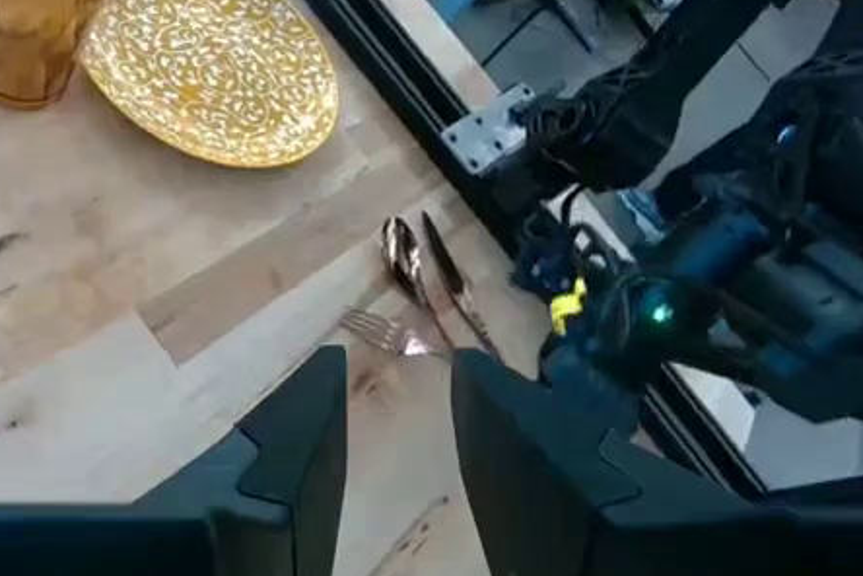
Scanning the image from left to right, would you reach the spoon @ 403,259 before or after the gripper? after
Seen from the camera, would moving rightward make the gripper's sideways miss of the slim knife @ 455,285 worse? no
